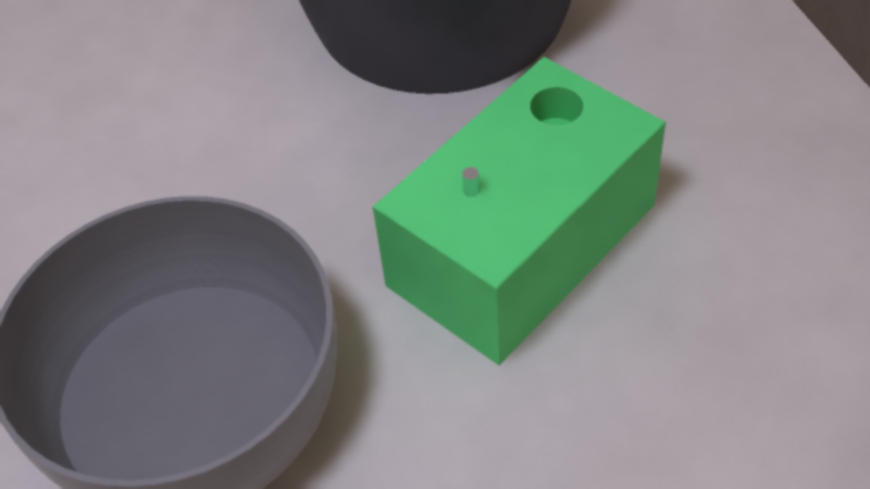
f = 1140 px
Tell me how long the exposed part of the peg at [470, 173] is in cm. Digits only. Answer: 0.9
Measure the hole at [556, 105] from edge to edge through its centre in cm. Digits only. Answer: 2.0
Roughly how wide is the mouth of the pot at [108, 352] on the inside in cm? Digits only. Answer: 11.0
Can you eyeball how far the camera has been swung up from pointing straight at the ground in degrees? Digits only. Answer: 38
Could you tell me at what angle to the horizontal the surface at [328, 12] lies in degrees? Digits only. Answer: 82
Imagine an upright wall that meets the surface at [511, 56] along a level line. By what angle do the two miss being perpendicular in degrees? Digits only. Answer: 76
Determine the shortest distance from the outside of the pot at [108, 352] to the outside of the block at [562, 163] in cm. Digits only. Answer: 2.6
